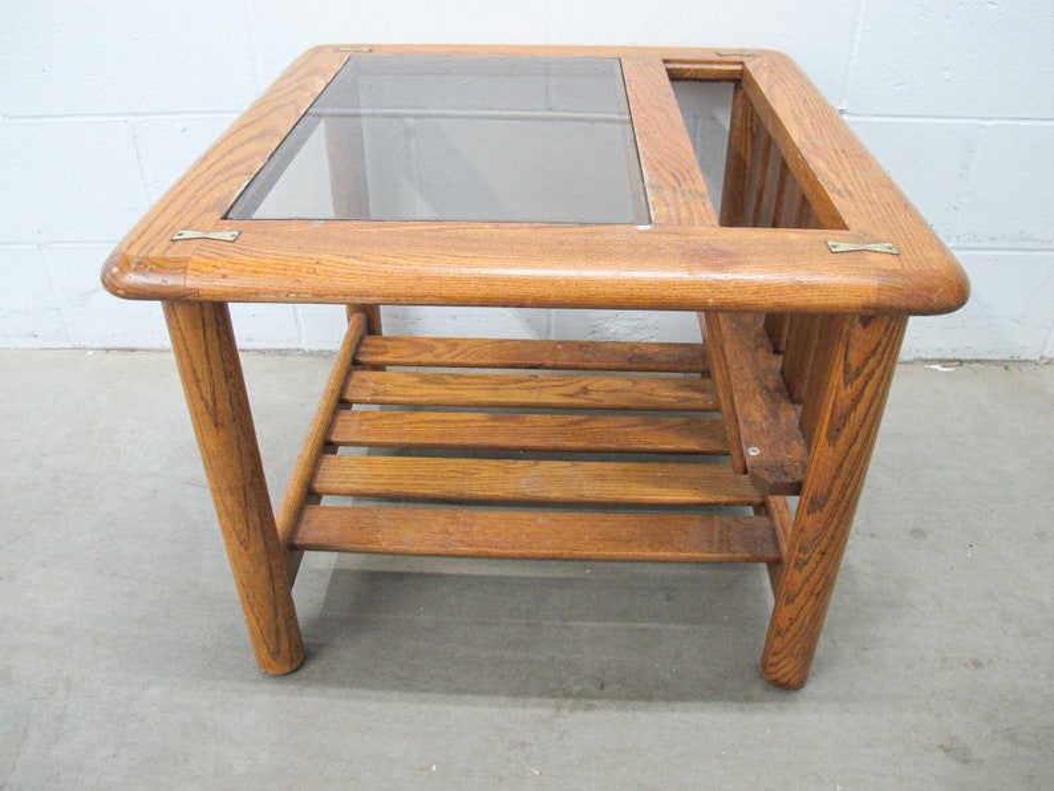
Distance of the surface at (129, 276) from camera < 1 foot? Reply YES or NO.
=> NO.
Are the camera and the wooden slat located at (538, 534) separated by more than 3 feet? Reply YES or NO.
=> YES.
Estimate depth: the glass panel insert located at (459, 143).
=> 3.9 feet.
